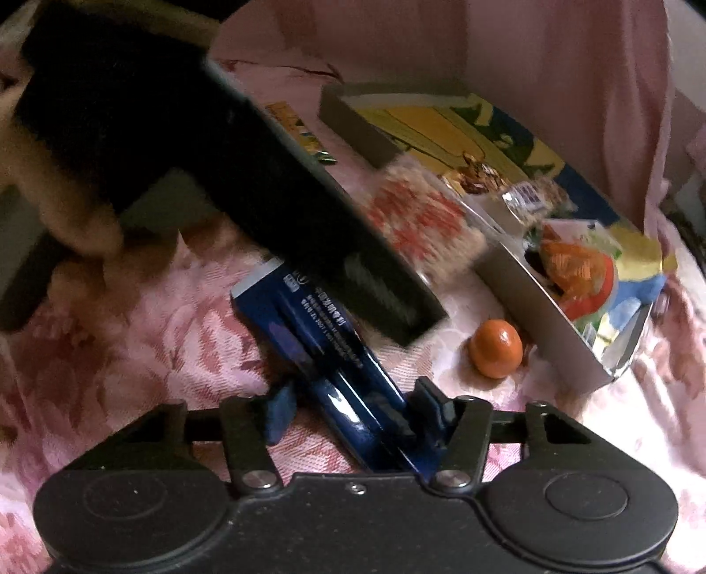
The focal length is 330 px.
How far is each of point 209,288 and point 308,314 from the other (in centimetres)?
6.3

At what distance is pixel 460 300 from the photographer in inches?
8.20

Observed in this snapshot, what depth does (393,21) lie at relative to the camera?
0.344m

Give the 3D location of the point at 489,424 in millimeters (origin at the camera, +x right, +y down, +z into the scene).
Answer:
(36, 32, 80)

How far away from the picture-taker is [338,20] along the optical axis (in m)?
0.343

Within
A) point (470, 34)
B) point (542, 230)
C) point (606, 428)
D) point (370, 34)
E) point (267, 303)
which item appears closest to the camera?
point (267, 303)

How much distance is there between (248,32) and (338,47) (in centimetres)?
14.6

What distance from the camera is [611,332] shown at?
0.208m

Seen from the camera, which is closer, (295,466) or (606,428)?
(295,466)

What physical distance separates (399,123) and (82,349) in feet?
1.184

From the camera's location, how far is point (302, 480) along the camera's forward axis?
0.058 m

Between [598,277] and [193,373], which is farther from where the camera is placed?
[598,277]

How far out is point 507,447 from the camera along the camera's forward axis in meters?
0.165

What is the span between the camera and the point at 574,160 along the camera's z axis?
343 millimetres

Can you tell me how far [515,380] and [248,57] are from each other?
48.9 centimetres

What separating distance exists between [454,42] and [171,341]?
0.490 metres

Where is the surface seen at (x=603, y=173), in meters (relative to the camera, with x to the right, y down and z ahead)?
(0.321, -0.170, 0.313)

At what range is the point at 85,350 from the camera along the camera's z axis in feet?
0.434

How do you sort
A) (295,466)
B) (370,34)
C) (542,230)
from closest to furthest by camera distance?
(295,466) < (542,230) < (370,34)

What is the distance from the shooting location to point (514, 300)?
0.203 metres

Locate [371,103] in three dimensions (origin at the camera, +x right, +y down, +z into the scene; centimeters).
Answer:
(1.8, -23.1, 33.0)

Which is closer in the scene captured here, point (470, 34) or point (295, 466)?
point (295, 466)

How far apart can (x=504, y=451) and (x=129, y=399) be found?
0.662 ft
